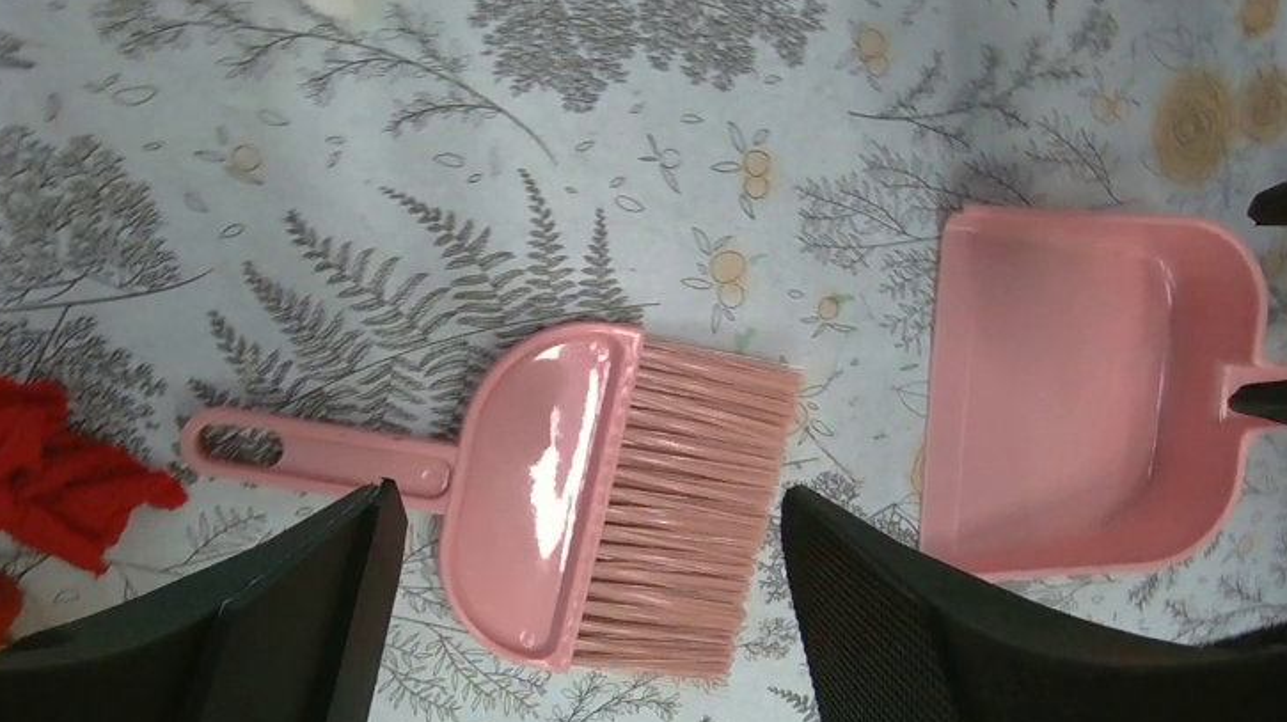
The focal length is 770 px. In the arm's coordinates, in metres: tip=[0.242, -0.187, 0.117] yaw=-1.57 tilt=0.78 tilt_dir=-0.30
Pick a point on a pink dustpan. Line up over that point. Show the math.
Pink dustpan: pixel (1099, 306)
Where the gripper would land: (502, 414)
Gap right in the picture ≈ 0.246 m
Gap up in the picture ≈ 0.035 m
Picture right, in the arm's axes = (cos(yaw), sin(yaw)) = (cos(-1.57), sin(-1.57)) = (0.001, -1.000)
Picture up, in the arm's axes = (-sin(yaw), cos(yaw)) = (1.000, 0.001)
Move = gap right × picture right + gap up × picture up = 0.246 × (0.001, -1.000) + 0.035 × (1.000, 0.001) = (0.035, -0.246) m
Target = tip + move = (0.242, -0.187) + (0.035, -0.246) = (0.277, -0.433) m
Length of the move = √(0.035² + (-0.246)²) = 0.248 m
Lined up before moving (within 0.02 m)? 0.248 ≥ 0.02, so no
